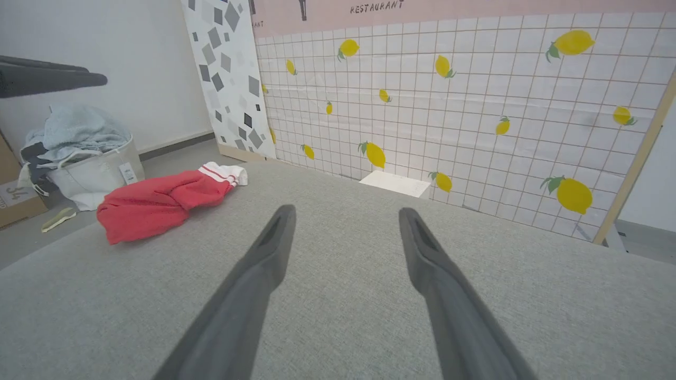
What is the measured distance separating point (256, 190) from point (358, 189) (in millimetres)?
164

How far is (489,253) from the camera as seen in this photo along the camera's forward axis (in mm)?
268

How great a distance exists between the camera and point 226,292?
0.218ft

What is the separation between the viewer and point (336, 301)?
0.720ft

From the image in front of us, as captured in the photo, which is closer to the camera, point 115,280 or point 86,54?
point 115,280

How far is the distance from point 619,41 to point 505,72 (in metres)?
0.208

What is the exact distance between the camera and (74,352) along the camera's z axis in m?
0.197

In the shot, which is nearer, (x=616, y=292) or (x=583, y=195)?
(x=616, y=292)

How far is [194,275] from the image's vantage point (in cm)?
25.8

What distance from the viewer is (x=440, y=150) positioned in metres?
0.804

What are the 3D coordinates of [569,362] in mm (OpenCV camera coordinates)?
(154, 116, 168)

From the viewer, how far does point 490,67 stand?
641 mm

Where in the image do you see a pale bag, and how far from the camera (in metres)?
[90, 169], 1.086 metres

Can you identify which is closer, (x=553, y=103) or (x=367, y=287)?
(x=367, y=287)

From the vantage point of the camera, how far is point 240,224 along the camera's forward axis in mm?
329

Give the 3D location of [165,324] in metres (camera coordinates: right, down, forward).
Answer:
(-0.146, 0.112, 0.213)

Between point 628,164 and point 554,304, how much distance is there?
1.997ft
